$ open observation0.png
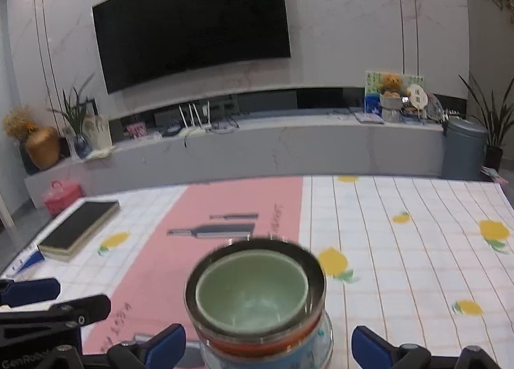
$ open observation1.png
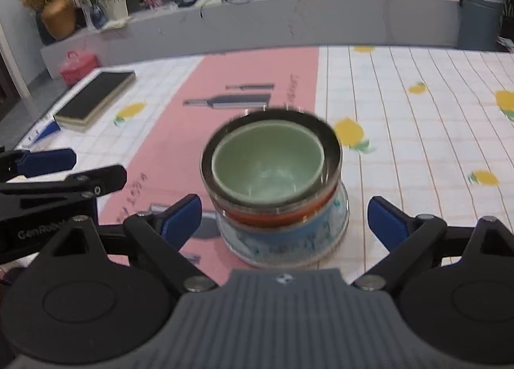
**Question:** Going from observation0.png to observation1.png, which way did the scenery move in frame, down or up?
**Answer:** up

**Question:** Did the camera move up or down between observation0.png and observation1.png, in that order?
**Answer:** down

